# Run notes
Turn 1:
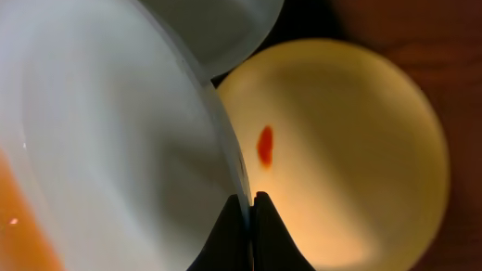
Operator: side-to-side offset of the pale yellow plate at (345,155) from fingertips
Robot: Close to 8.6 cm right.
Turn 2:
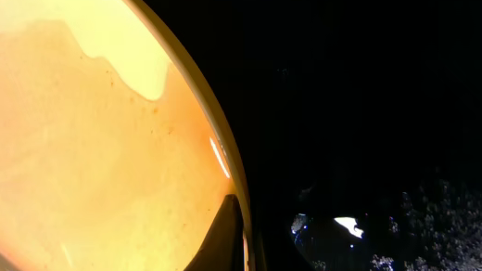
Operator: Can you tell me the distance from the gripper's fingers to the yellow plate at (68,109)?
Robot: approx 7.2 cm
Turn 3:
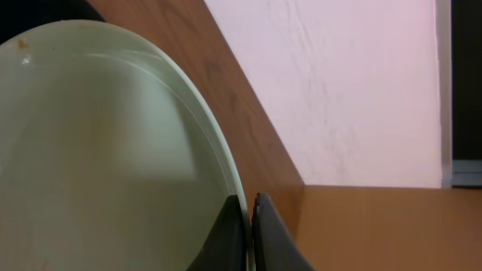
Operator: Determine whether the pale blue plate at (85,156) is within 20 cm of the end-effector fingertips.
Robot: Yes
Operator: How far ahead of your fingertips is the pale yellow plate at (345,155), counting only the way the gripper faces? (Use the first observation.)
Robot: 13.8 cm from the fingertips.
